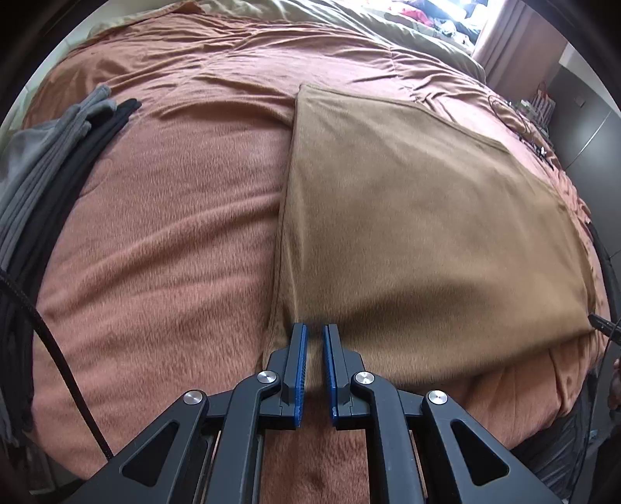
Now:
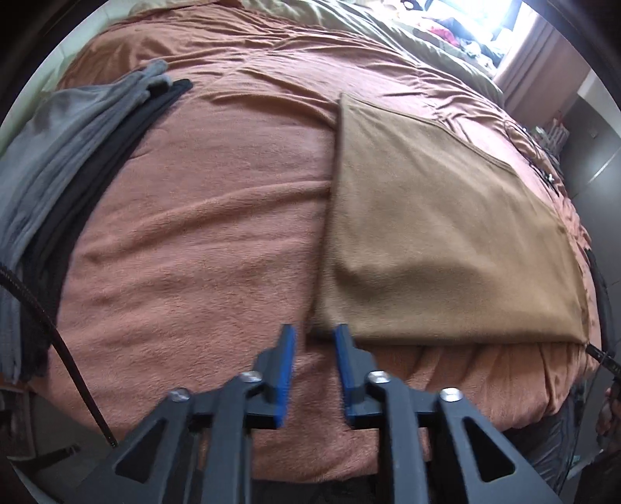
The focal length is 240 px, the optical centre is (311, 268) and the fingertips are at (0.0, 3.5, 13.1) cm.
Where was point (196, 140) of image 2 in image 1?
[139, 166]
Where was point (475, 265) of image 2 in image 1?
[469, 275]
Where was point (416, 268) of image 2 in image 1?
[389, 297]
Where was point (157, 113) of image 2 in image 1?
[102, 142]
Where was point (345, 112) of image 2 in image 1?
[301, 106]
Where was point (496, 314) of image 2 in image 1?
[497, 331]
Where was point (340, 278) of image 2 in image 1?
[288, 324]
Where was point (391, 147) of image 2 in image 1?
[359, 139]
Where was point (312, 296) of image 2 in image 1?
[260, 347]
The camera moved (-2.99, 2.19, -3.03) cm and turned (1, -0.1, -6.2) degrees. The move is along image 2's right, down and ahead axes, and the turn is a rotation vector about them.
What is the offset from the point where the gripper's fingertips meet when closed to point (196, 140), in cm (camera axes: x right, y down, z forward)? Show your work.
Same point in image 1: (139, 166)
Lens distortion: too large to triangulate
Depth ≈ 18.8 cm
Right of the camera ≈ -11.1 cm
Down from the camera ≈ -12.5 cm
Offset = (right, down, depth) - fingertips = (-11.1, -12.5, 18.8) - (0.0, 3.5, 13.1) = (-11.1, -16.0, 5.7) cm
Is that point where the fingertips would close? no
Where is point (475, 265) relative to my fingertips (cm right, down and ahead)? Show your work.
Same point in image 1: (469, 275)
Lens distortion: too large to triangulate
Depth ≈ 17.5 cm
Right of the camera ≈ 14.4 cm
Down from the camera ≈ -0.3 cm
Offset = (right, down, depth) - fingertips = (14.4, -0.3, 17.5) - (0.0, 3.5, 13.1) = (14.4, -3.8, 4.4) cm
Is that point where the fingertips would close? no
